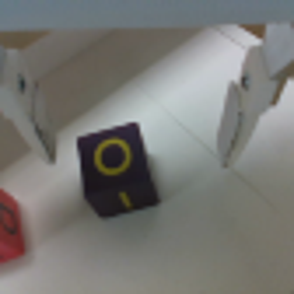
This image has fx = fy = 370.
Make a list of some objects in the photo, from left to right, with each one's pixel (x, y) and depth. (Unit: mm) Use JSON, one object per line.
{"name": "red cube", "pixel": [12, 236], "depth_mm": 197}
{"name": "dark purple cube", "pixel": [113, 162], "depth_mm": 190}

